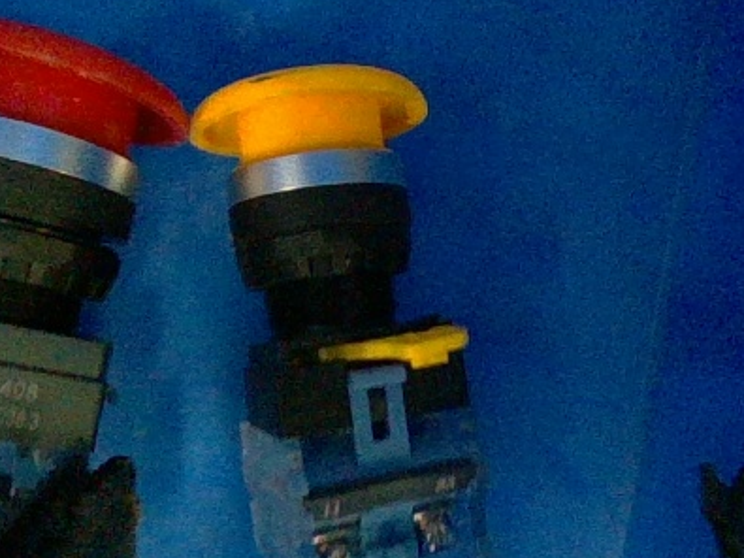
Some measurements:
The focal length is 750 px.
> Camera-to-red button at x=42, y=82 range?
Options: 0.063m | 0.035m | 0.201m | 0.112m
0.112m
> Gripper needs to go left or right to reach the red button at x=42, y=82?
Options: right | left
left
